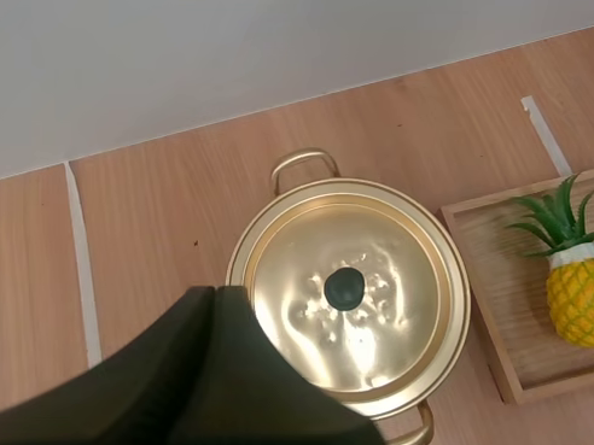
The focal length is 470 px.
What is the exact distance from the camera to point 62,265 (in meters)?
0.423

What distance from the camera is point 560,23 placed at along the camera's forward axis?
1.536ft

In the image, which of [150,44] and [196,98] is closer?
[150,44]

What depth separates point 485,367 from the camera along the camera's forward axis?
0.390 metres

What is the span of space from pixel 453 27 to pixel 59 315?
43.9 centimetres

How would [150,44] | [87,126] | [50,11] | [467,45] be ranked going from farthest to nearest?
[467,45], [87,126], [150,44], [50,11]

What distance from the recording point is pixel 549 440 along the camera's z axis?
0.372m

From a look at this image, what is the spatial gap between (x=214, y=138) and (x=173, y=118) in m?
0.044

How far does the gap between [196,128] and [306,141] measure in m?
0.111

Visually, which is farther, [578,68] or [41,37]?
[578,68]

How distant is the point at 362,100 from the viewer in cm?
47.1

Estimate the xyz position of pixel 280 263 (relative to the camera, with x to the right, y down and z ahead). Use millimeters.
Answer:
(-12, 30, 348)

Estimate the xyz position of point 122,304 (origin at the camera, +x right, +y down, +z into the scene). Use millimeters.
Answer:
(-155, 73, 411)

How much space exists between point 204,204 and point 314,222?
130mm

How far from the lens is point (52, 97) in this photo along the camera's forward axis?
36.2cm

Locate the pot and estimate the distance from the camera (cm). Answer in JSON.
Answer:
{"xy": [354, 294], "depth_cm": 31.1}

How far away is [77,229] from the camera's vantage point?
0.433 metres

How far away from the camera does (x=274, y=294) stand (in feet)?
1.117
